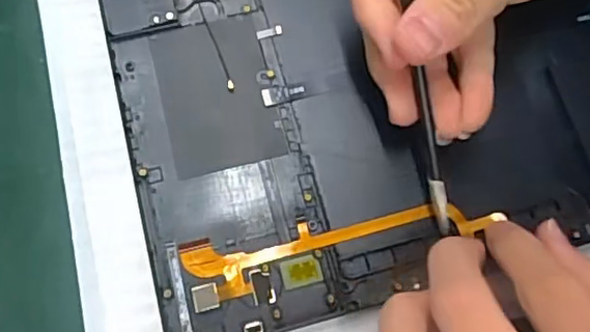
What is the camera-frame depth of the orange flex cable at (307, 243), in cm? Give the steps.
Edge pixels: (193, 276), (506, 216)
Real span across the view ~ 12.3 cm
Span in pixels = sqrt((506 - 193)**2 + (276 - 216)**2) = 319 px
Focal length ~ 610 px
Distance = focal length * real span / span in pixels = 610 * 12.3 / 319 = 23.5 cm
